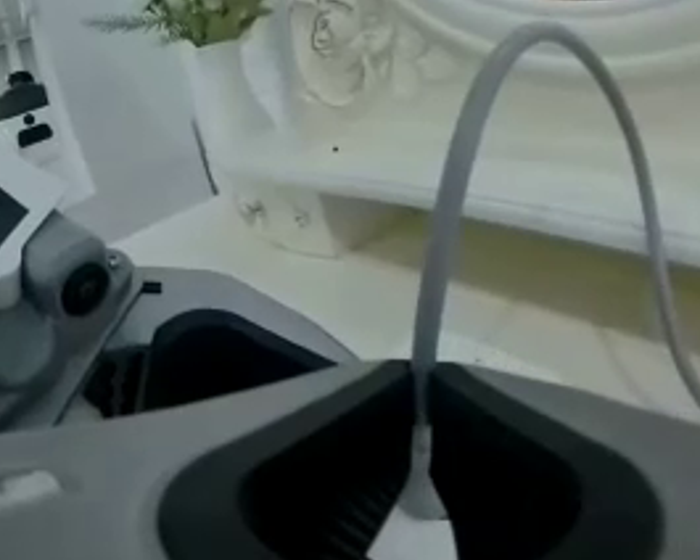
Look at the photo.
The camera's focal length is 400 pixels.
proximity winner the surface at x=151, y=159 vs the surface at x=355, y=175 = the surface at x=355, y=175
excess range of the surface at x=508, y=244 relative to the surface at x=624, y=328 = 92 millimetres
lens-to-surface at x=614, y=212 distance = 156 millimetres
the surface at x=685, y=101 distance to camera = 168 millimetres
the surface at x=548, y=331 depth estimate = 237 millimetres
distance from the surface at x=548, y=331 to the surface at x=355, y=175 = 163 millimetres
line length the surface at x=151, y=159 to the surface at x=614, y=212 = 899 millimetres
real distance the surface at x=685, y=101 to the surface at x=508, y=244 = 173 millimetres
